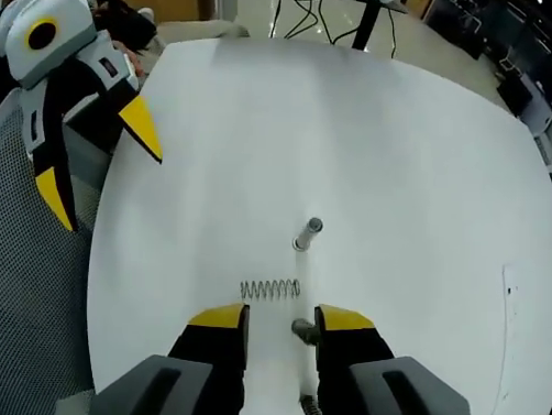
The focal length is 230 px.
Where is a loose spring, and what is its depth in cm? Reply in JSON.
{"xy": [271, 290], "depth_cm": 20.5}
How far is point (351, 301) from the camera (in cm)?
20.6
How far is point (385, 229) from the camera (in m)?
0.238
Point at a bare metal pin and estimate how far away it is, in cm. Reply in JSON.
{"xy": [307, 236], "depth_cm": 18.4}
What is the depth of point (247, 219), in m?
0.229
